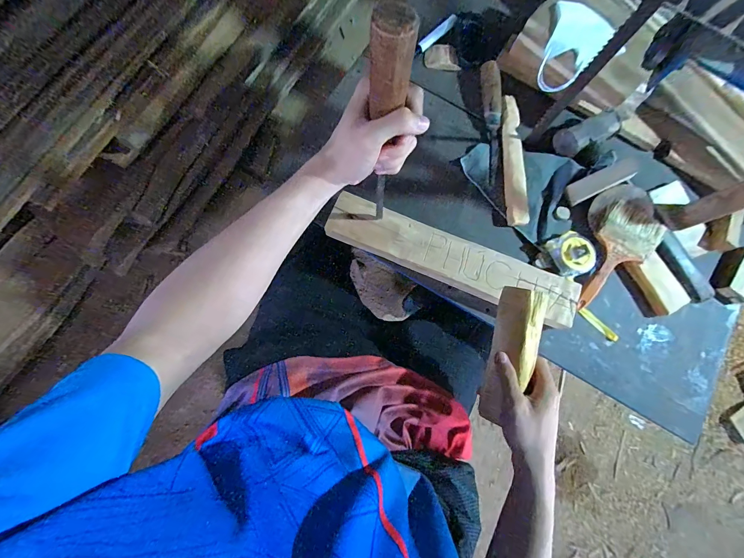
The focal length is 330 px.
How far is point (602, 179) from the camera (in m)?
0.528
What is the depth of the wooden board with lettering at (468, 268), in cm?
49.9
